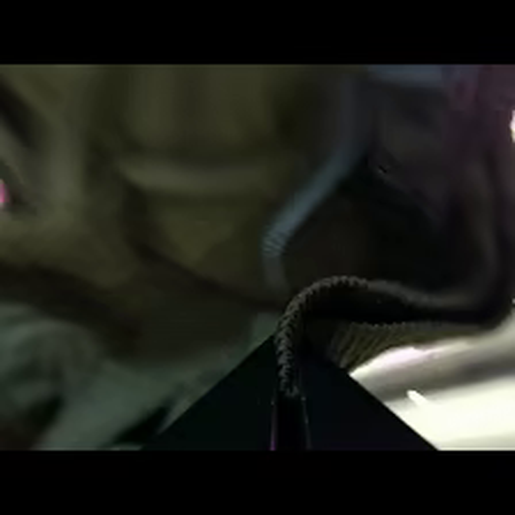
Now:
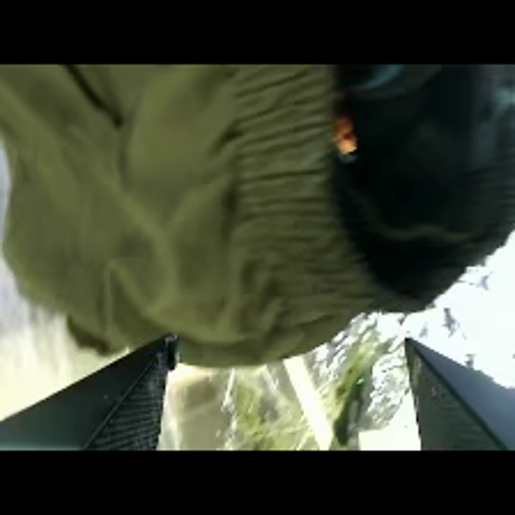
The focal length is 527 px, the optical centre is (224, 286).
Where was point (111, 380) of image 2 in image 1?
on the gripper
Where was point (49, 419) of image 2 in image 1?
on the gripper
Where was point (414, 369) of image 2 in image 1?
on the gripper
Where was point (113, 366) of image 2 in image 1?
on the gripper
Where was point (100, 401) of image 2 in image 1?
on the gripper
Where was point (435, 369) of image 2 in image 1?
on the gripper
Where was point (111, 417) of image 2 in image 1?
on the gripper
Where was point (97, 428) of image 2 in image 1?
on the gripper
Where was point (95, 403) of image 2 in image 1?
on the gripper
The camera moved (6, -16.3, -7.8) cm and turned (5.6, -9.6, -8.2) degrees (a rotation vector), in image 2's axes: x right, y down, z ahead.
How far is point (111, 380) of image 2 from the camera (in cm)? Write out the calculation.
Match in image 1: it moves with the camera, so can't triangulate
Depth by eye: about 12.9 cm
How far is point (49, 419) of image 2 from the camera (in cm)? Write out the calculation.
Match in image 1: it moves with the camera, so can't triangulate
Depth by eye: about 10.9 cm
